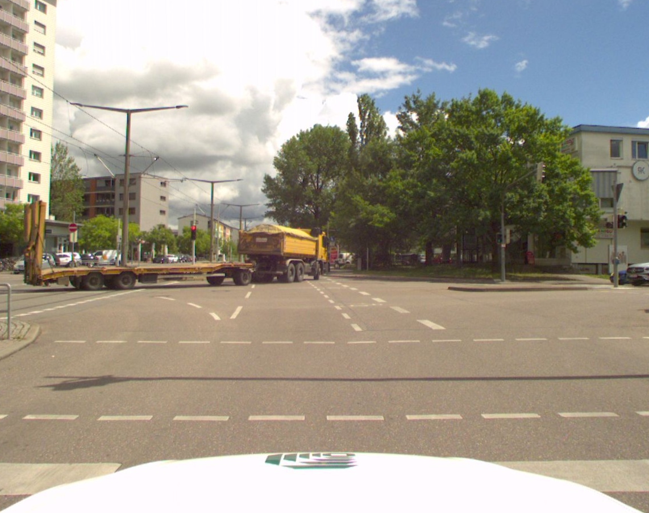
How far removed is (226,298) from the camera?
1781 centimetres

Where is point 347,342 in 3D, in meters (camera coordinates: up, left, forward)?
(-1.39, -0.36, 9.11)

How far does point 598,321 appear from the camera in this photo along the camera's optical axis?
1124 centimetres

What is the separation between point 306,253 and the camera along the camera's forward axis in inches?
1231

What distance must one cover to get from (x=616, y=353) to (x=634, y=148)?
128 ft

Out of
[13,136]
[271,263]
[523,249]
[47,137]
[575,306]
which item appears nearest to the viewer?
[575,306]

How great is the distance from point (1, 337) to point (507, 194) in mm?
28779

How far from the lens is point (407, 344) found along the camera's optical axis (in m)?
8.77

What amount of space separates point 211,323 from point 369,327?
10.7 ft

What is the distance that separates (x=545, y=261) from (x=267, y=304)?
34.7 m

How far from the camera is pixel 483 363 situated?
7.42m

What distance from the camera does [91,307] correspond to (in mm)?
15012

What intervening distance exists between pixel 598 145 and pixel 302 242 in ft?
79.0

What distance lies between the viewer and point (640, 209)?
40.8 m

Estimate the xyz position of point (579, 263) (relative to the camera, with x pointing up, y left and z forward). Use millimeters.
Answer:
(-487, -18657, 41335)

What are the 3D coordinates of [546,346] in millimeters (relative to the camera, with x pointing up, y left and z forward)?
(-1324, -3298, 8385)

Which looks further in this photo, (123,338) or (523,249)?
(523,249)

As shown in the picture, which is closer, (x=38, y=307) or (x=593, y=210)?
(x=38, y=307)

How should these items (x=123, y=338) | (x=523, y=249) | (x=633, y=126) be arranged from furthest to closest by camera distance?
(x=523, y=249) → (x=633, y=126) → (x=123, y=338)

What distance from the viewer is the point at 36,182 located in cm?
7104

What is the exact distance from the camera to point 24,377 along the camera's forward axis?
652 cm

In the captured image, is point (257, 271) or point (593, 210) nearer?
point (257, 271)

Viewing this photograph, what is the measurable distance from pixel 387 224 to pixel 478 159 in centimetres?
921
